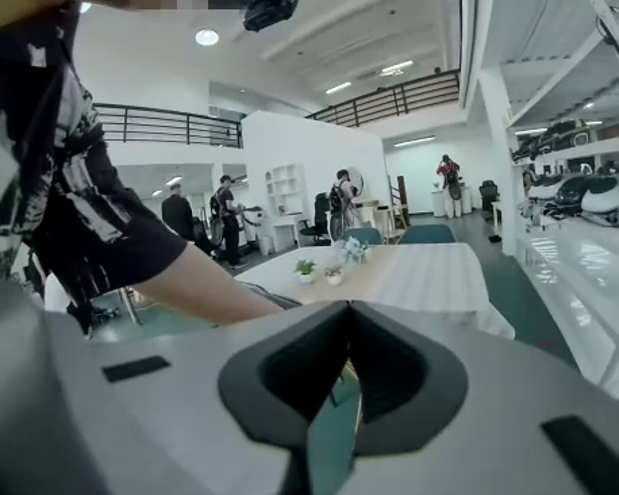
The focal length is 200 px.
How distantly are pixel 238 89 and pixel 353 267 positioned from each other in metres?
6.467

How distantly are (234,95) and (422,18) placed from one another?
579.6cm

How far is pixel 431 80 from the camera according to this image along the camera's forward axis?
10.432 ft

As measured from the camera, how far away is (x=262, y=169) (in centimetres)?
480.7

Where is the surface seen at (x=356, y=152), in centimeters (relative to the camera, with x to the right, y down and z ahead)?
(83.6, -178.1, 347.7)

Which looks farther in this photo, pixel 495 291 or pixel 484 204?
pixel 484 204

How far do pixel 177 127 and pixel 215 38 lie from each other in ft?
7.413

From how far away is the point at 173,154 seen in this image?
4.195 metres

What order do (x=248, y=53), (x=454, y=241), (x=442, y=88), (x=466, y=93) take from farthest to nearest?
(x=248, y=53)
(x=442, y=88)
(x=466, y=93)
(x=454, y=241)

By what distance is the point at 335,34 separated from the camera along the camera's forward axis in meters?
3.701

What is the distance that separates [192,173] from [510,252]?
6873 millimetres

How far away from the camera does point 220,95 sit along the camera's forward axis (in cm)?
489.3

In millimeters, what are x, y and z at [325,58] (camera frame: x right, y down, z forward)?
(192, -5725, 4670)

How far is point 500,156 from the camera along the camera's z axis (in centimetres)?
155.5

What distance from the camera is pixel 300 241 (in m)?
4.569

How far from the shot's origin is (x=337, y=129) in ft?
11.634

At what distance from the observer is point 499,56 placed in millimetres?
943

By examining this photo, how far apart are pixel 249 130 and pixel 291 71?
2.929 metres

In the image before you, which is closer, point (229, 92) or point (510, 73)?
point (510, 73)

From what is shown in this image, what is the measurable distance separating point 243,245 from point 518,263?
16.994ft

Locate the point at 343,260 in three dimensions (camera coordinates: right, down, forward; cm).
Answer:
(18.1, 7.1, 109.6)

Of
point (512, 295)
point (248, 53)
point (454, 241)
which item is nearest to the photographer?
point (454, 241)

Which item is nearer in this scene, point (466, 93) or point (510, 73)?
point (510, 73)
